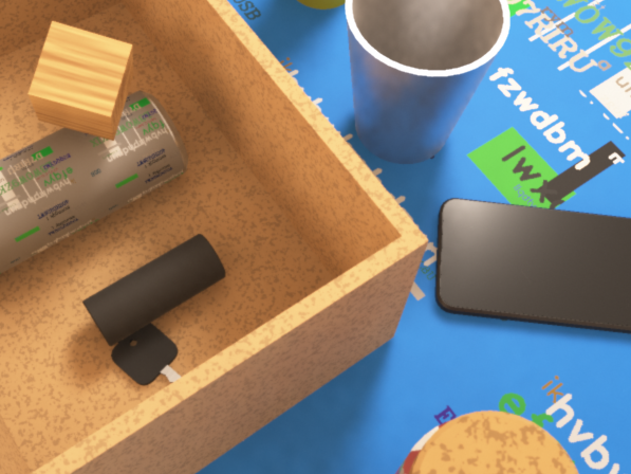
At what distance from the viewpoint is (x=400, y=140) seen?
452 mm

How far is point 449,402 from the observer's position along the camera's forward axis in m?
0.41

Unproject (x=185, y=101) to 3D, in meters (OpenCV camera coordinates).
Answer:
(-0.082, -0.086, 0.494)

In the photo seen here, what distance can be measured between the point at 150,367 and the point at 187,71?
0.18m

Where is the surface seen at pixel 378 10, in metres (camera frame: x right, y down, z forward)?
(0.036, -0.130, 0.444)

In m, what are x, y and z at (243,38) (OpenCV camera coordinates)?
(-0.034, -0.094, 0.368)

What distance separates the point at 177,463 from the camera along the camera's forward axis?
0.36 metres

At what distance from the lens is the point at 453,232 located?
1.482 feet

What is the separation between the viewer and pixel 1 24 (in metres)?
0.48

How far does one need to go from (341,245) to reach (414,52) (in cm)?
15.1

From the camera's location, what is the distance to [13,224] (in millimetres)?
401

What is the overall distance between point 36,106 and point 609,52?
14.65 inches

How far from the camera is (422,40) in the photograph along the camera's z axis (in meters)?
0.47

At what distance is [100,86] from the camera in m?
0.38

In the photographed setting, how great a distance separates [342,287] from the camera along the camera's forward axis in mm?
313
